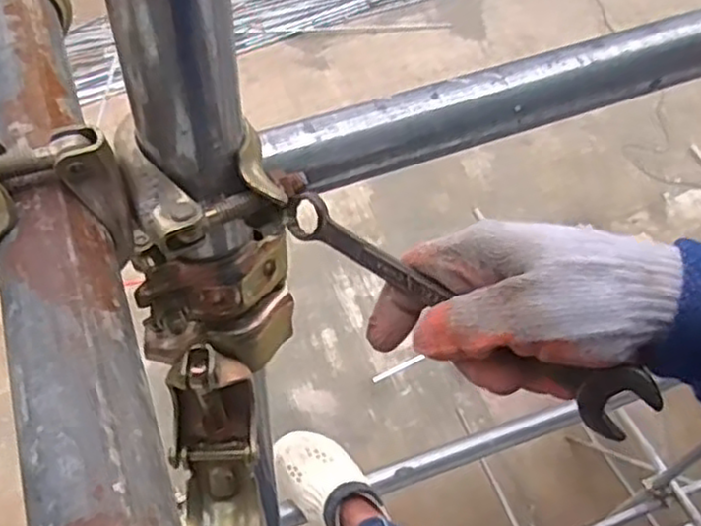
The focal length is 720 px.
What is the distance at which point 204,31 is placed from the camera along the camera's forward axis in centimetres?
27.7

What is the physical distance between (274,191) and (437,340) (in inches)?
3.82

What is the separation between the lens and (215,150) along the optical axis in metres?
0.314

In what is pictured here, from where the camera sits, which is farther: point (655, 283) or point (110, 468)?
point (655, 283)

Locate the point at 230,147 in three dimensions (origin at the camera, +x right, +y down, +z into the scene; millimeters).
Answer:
(-52, -51, 317)

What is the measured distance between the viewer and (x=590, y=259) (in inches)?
11.32

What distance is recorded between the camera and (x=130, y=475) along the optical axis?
0.230 metres

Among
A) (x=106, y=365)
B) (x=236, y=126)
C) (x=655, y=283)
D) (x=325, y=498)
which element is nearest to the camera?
(x=106, y=365)

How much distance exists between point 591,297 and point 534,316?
0.076 ft

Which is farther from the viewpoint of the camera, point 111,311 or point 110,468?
point 111,311

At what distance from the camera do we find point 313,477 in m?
1.145

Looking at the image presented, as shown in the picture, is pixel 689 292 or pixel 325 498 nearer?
pixel 689 292

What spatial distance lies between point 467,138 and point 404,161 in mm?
43

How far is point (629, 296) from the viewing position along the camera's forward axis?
0.280 metres

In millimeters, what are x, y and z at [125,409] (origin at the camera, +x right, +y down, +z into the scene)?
(-77, 50, 246)

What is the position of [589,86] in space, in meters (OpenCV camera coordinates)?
(0.155, -0.114, 0.467)

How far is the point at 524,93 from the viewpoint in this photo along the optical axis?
0.453 metres

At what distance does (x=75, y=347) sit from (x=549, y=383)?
0.192m

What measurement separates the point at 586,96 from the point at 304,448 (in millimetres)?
828

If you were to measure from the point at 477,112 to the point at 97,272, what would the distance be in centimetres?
26.3

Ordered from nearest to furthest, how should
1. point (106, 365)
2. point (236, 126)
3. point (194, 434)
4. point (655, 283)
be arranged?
point (106, 365) → point (655, 283) → point (236, 126) → point (194, 434)

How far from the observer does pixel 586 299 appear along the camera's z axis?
0.924ft

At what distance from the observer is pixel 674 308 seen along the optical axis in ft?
0.913
